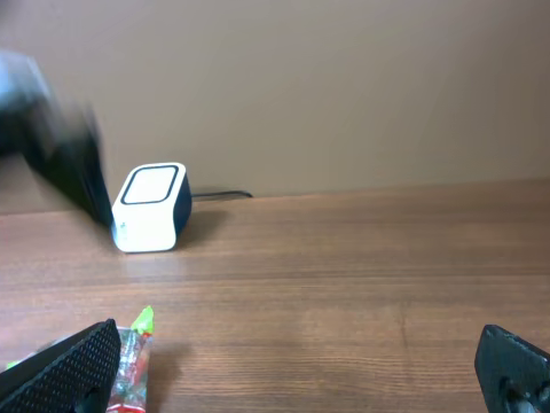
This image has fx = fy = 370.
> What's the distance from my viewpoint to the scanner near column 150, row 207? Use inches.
19.9
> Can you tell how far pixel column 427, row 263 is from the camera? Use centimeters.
41.9
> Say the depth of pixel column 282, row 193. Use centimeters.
64.2
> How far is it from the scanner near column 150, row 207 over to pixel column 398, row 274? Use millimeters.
327
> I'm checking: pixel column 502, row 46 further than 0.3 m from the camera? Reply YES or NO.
YES.
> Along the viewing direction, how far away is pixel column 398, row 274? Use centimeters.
40.7
